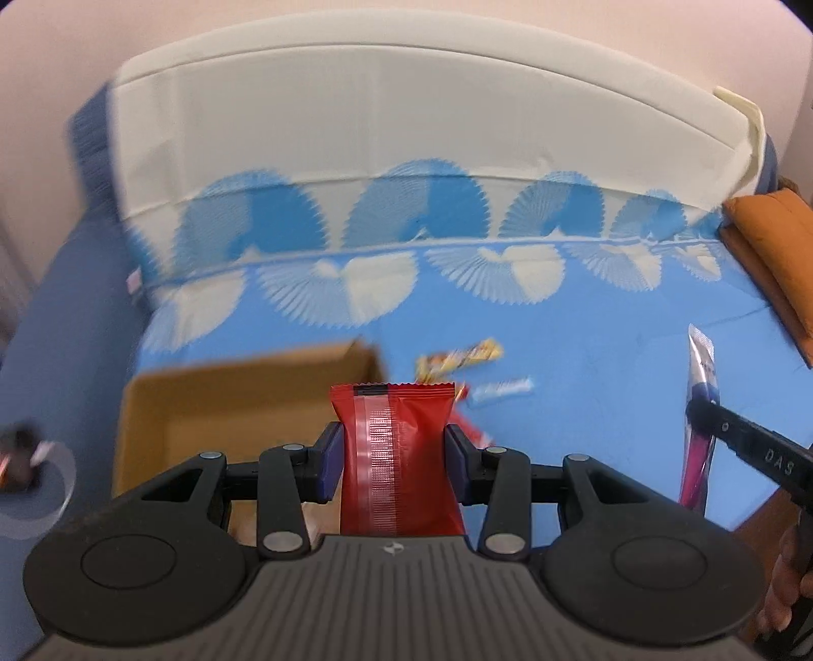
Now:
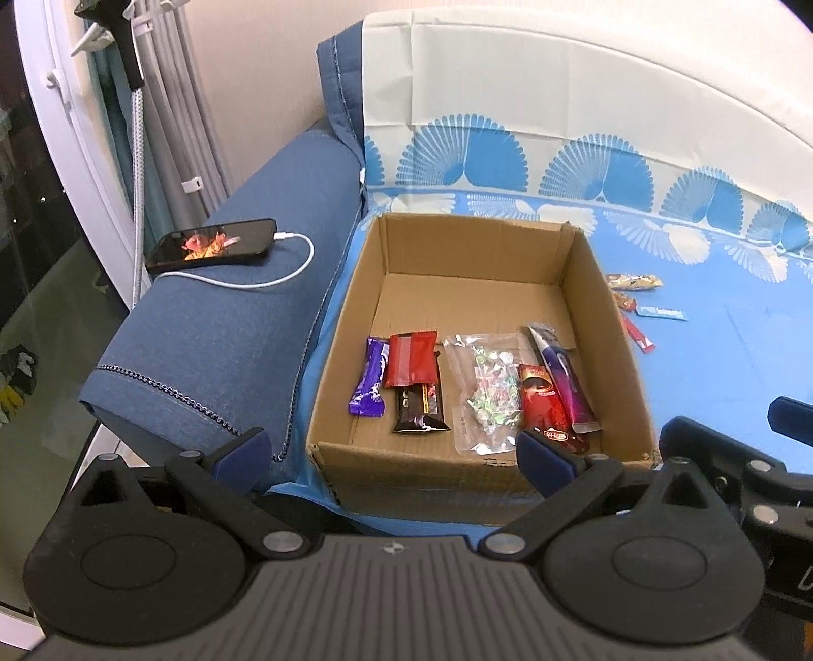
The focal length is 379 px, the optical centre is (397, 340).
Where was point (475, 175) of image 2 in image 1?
[264, 242]
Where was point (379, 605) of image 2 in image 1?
on the gripper
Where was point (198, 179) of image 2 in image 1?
out of view
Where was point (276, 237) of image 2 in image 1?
[36, 460]
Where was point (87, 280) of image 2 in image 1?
out of view
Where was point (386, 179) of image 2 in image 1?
[164, 271]
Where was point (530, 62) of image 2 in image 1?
[316, 87]
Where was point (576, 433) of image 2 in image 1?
hidden
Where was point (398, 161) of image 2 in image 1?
[171, 249]
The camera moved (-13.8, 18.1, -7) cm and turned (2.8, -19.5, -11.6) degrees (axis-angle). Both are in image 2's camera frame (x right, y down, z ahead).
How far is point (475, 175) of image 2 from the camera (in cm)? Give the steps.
Same point in image 1: (264, 242)
Lens distortion: too large to triangulate
Depth by eye ≈ 70.3 cm
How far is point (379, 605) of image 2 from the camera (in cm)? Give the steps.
Same point in image 1: it moves with the camera, so can't triangulate
Depth by eye ≈ 4.5 cm
